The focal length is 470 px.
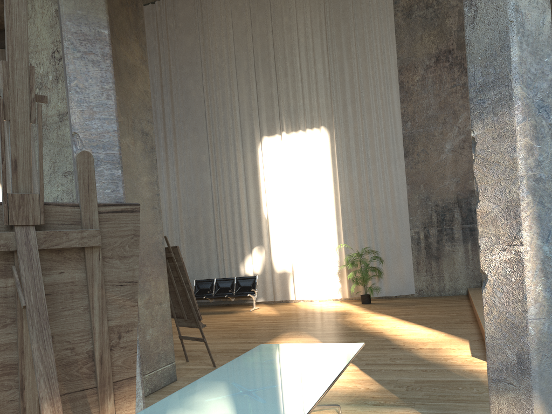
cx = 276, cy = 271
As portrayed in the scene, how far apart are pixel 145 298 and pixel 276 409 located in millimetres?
2870

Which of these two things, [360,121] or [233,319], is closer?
[233,319]

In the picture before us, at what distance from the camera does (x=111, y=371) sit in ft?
4.85

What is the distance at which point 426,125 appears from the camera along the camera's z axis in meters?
11.2

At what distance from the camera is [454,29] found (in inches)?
429

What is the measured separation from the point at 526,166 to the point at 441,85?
9743 mm

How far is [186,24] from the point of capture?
13.0m

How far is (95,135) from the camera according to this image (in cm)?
343

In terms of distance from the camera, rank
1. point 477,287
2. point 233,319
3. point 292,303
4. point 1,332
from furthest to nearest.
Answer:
1. point 292,303
2. point 477,287
3. point 233,319
4. point 1,332

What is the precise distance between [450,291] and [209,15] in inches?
378

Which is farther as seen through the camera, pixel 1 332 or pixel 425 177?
pixel 425 177

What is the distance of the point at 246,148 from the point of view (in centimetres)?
1264

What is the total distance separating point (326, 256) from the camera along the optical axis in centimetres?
1210

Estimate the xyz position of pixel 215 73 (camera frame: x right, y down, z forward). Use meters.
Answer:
(-1.64, -5.36, 12.81)

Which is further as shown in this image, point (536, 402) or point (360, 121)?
point (360, 121)

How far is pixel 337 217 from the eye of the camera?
12.0 m

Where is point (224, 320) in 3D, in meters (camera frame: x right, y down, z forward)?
(-1.11, 1.07, 10.24)

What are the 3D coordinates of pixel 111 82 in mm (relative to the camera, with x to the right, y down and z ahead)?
(-1207, -1389, 3483)

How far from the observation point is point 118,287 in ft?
4.72

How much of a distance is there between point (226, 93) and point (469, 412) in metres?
11.2

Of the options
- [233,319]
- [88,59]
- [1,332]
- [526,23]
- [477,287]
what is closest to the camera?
[1,332]

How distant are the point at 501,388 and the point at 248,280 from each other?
9.58 metres

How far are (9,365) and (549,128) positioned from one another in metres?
2.74
